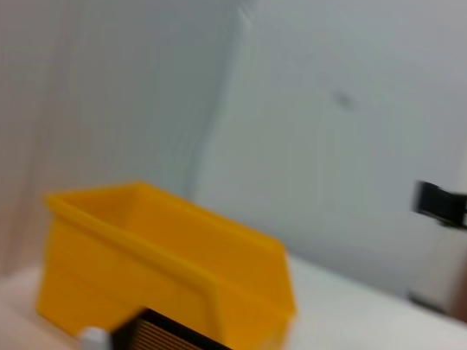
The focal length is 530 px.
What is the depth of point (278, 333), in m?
0.513
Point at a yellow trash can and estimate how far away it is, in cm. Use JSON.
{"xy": [131, 248], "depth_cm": 44.9}
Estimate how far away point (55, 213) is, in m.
0.485
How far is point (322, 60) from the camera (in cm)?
86.8
